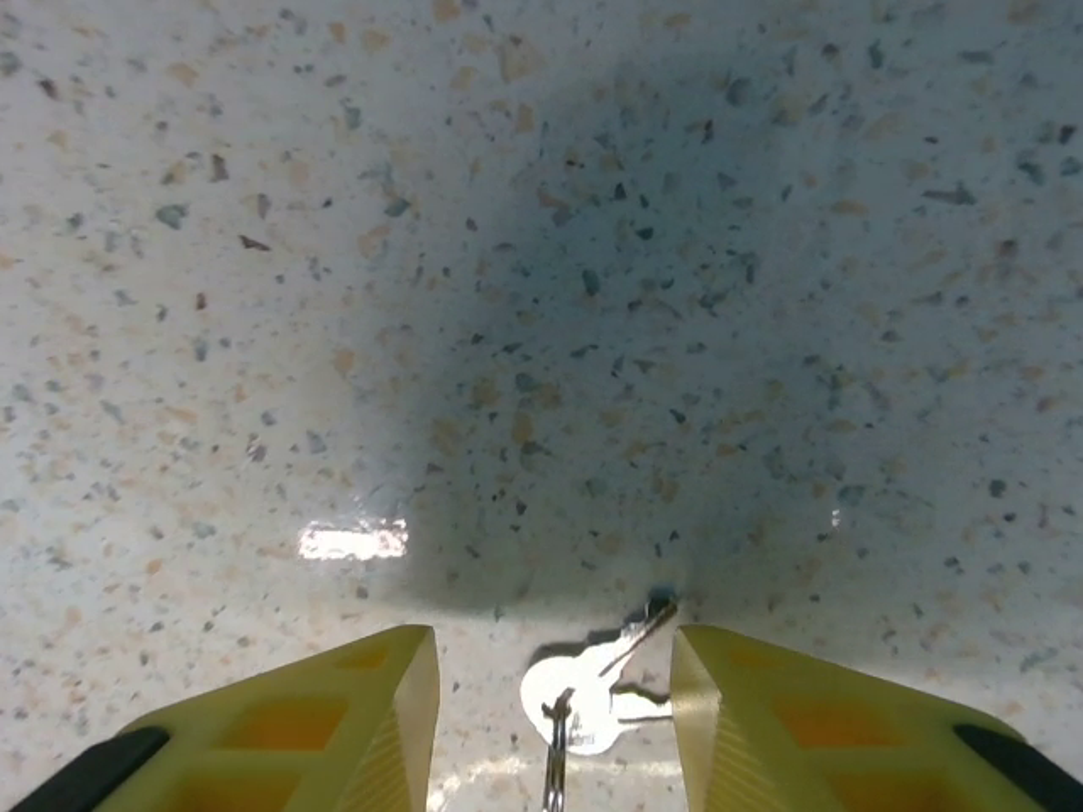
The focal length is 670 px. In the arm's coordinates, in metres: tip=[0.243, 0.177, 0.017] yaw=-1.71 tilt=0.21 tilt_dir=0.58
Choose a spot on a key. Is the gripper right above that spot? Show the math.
Key: pixel (588, 697)
Where the gripper would land: (561, 624)
Gap right in the image ≈ 0.004 m
Gap up in the image ≈ -0.014 m
Image right, in the arm's axes = (cos(yaw), sin(yaw)) = (cos(-1.71), sin(-1.71)) = (-0.139, -0.990)
Image up, in the arm's axes = (-sin(yaw), cos(yaw)) = (0.990, -0.139)
Move = gap right * image right + gap up * image up = 0.004 * (-0.139, -0.990) + (-0.014) * (0.990, -0.139) = (-0.014, -0.002) m
Target = tip + move = (0.243, 0.177) + (-0.014, -0.002) = (0.229, 0.175) m
Distance to move = sqrt((-0.014)^2 + (-0.002)^2) = 0.014 m
Lined up (within 0.02 m)? 0.014 < 0.02, so yes
